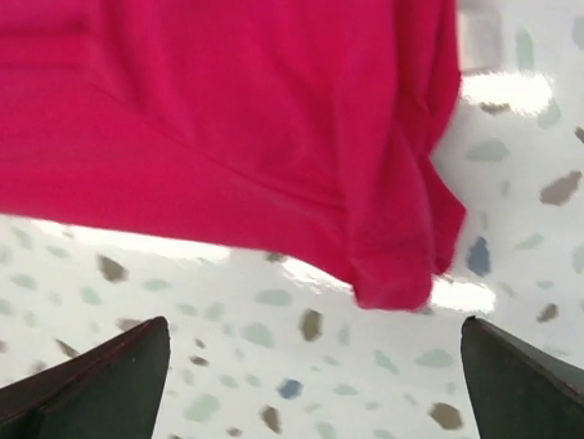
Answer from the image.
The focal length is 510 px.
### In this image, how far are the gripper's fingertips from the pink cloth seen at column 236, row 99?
16.4cm.

